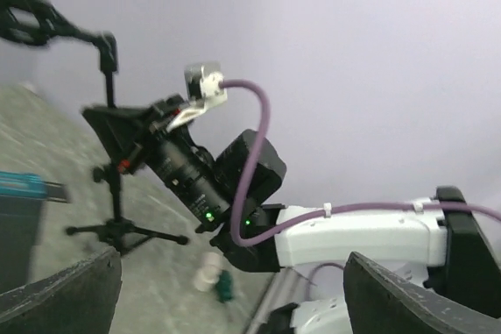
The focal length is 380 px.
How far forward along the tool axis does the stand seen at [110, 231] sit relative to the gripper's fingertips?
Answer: Looks like 9.1 inches.
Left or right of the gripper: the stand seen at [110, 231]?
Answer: Left, I think.
